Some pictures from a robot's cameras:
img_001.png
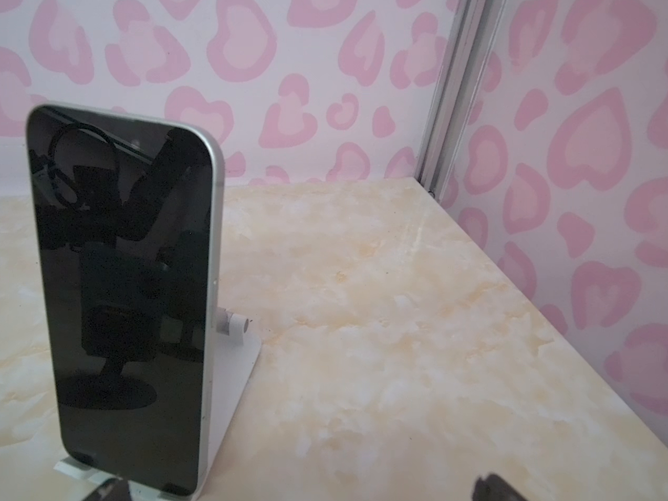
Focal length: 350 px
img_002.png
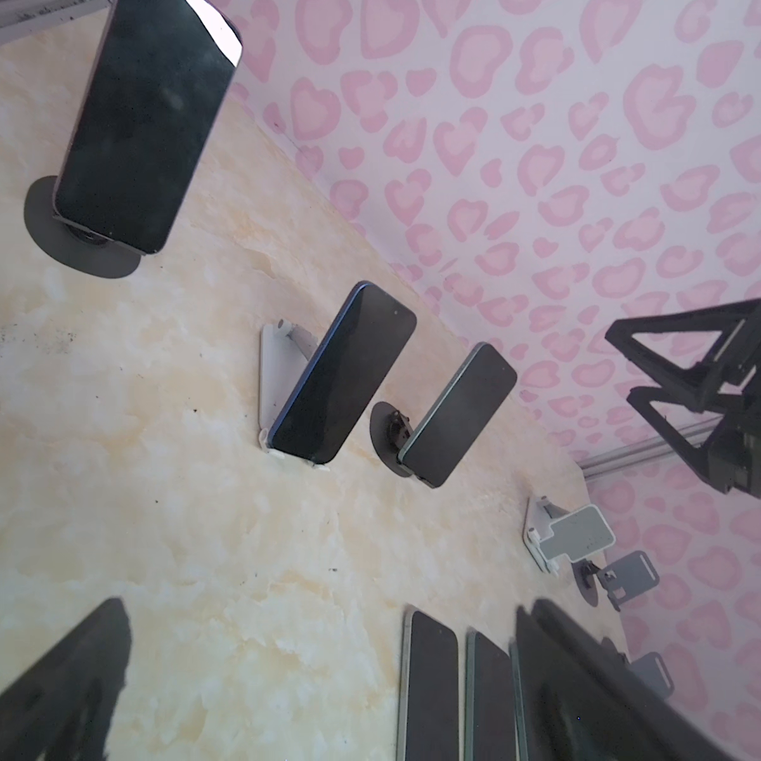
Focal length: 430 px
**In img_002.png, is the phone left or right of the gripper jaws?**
Left

